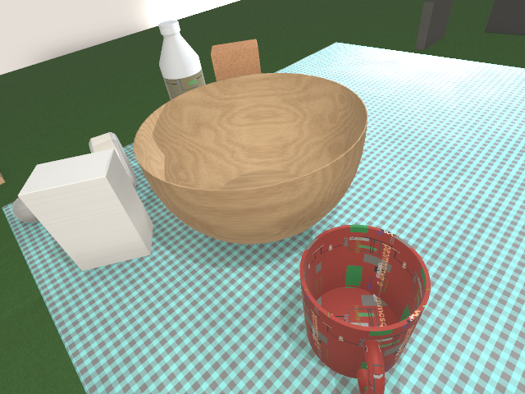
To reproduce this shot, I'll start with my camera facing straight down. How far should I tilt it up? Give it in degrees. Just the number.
49
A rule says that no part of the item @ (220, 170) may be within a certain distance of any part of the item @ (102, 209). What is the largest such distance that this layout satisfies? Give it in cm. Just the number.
2.5
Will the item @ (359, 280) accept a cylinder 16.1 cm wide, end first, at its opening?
No
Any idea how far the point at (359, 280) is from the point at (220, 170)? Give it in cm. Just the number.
24.5
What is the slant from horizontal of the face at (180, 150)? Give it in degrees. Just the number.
72
